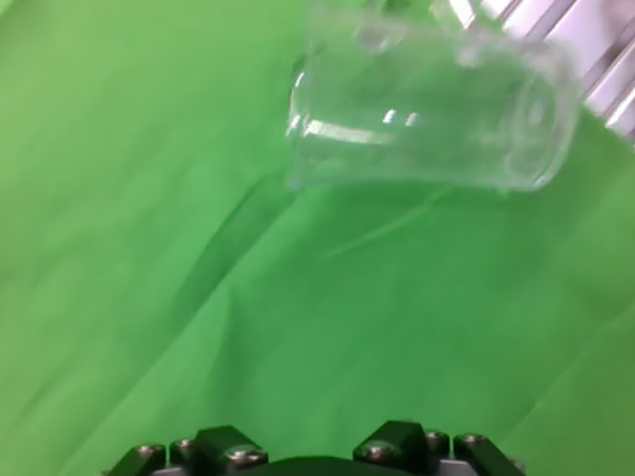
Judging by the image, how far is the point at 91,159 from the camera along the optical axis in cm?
38.0

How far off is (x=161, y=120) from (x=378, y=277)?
14.6cm

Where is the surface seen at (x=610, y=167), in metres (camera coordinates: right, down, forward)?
(0.164, -0.039, 0.394)

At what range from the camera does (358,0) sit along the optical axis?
382 mm

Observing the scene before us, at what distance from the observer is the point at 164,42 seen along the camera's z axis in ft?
1.240

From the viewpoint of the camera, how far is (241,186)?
0.385 metres

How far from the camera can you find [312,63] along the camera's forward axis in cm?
38.3

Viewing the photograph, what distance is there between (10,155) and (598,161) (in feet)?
1.051

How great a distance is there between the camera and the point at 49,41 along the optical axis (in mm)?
375

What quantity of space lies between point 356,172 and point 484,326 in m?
0.113

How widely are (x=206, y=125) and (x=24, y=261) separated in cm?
12.2

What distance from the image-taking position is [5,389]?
383 millimetres

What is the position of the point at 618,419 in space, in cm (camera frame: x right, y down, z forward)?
(17.2, 10.3, 40.3)

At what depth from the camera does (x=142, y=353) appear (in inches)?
15.22

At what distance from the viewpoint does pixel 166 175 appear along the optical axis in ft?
1.255

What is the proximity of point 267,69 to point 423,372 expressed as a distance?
18.8cm

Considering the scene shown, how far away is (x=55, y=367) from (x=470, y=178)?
0.249 metres

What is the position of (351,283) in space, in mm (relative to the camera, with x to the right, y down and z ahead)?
(19, 25, 391)
